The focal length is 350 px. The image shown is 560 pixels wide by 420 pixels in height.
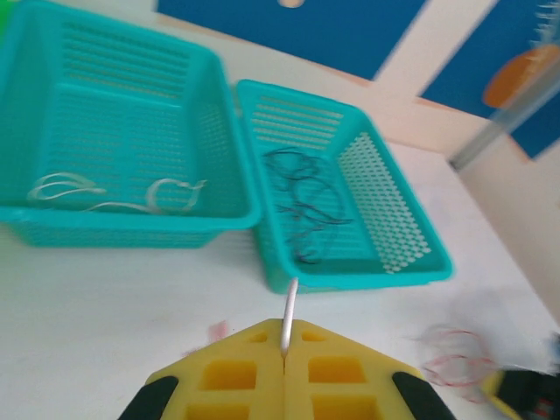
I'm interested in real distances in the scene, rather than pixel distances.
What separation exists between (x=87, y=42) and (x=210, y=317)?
16.28 inches

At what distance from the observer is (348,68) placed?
25.40 inches

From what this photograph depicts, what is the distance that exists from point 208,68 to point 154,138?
0.140 m

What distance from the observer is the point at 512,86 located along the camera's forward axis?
2.516ft

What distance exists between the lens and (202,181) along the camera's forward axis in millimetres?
481

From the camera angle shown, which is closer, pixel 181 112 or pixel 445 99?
pixel 181 112

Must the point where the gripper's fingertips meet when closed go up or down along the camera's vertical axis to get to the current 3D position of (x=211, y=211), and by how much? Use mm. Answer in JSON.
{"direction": "up", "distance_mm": 32}

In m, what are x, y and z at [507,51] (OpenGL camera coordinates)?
(0.459, 0.320, -0.687)

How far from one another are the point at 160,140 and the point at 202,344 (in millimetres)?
304

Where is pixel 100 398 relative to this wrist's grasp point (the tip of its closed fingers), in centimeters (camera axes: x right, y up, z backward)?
(-16.1, -13.2, -20.7)

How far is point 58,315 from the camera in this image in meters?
0.326

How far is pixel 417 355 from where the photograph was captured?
0.472m

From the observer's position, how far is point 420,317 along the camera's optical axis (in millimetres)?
518

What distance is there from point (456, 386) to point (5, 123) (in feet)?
2.029

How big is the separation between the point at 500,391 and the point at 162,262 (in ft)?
1.453

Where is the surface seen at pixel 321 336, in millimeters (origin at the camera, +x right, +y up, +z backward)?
(10, -30, -80)

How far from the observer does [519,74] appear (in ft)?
2.444

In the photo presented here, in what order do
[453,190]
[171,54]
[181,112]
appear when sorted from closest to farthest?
[171,54], [181,112], [453,190]

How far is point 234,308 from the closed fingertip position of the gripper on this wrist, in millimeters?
327

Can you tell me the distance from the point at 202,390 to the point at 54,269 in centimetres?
36.3

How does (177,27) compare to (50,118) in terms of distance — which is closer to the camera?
(50,118)

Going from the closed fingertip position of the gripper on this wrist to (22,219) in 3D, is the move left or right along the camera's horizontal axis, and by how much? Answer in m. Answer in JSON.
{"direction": "left", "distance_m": 0.200}

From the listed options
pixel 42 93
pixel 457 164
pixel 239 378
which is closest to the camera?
pixel 239 378

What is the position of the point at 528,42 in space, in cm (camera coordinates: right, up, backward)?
(49.7, 33.4, -68.2)

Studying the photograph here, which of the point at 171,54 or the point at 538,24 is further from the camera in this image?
the point at 538,24

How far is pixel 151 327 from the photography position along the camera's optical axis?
1.162 feet

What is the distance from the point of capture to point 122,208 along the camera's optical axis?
0.418 metres
